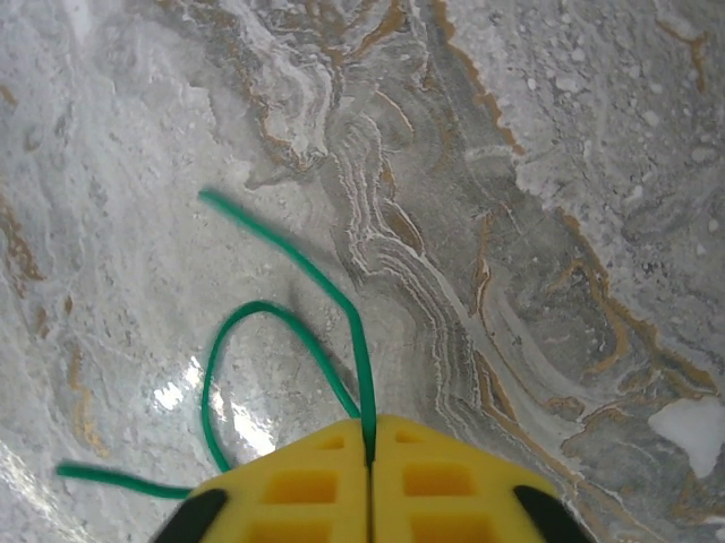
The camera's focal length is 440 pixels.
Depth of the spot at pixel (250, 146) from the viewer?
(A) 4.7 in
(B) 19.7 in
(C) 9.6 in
A
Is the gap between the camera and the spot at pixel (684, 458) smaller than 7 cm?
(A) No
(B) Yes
A
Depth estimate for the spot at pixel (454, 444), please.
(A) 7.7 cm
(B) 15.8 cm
A
